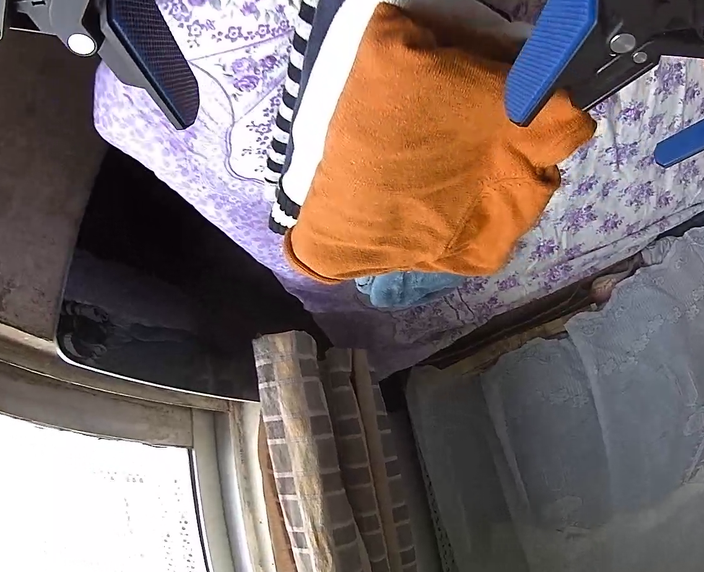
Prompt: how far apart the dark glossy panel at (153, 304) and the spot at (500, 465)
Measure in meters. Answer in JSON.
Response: {"value_m": 0.824}

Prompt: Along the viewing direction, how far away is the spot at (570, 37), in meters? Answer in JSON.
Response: {"value_m": 0.062}

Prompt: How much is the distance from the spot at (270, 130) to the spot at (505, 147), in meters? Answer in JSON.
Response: {"value_m": 0.236}

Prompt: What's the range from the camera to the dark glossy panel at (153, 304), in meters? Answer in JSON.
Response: {"value_m": 0.532}

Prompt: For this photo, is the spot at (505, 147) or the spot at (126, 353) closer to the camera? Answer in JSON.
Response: {"value": "spot at (505, 147)"}

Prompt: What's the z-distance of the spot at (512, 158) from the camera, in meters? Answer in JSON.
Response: {"value_m": 0.208}

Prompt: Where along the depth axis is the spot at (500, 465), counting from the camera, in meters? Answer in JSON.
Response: {"value_m": 0.808}

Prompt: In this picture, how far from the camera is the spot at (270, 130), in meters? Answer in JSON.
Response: {"value_m": 0.348}

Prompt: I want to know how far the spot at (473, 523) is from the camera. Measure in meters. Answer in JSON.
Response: {"value_m": 0.807}

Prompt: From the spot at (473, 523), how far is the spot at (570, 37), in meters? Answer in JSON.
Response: {"value_m": 1.038}

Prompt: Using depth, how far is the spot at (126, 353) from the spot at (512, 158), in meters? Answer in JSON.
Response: {"value_m": 0.506}

